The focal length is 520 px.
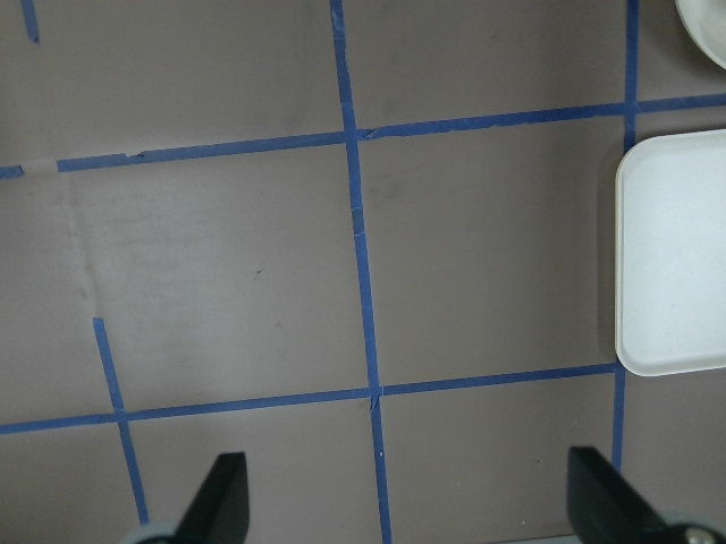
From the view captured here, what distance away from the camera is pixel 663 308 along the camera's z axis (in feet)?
1.599

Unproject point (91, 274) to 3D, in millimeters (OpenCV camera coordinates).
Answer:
(-249, 6, 468)

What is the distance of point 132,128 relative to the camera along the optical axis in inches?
17.18

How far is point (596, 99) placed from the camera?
439 mm

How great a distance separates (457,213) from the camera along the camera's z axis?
1.515ft

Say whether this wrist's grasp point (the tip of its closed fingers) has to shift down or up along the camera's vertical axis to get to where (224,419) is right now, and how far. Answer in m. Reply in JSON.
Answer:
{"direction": "down", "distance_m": 0.087}

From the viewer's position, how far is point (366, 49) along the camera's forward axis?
42.5 centimetres

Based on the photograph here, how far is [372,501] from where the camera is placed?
53.7 cm

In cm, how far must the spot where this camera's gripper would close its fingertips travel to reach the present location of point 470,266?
33.1

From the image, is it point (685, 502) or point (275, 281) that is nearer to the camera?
point (275, 281)

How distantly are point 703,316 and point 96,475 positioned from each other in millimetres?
609

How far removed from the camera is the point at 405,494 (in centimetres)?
53.5

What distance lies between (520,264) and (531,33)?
194 mm

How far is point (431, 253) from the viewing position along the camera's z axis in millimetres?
470

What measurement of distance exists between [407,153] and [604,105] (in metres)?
0.170

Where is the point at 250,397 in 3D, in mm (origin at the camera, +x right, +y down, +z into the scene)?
(-115, 124, 503)

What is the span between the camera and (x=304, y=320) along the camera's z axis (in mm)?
484

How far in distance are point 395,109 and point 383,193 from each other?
2.77 inches

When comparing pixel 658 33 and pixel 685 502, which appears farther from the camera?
pixel 685 502

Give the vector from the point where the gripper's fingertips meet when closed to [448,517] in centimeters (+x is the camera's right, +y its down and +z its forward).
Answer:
(7.1, 19.9, 38.5)

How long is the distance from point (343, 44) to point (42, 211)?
0.965 feet

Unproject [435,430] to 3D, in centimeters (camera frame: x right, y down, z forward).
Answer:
(6.4, 16.0, 51.7)

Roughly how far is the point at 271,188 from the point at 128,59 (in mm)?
152

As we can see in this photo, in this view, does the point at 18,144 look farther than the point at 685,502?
No

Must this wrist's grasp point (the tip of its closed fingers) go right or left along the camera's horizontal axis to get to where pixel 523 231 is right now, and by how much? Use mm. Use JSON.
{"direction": "right", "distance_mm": 126}
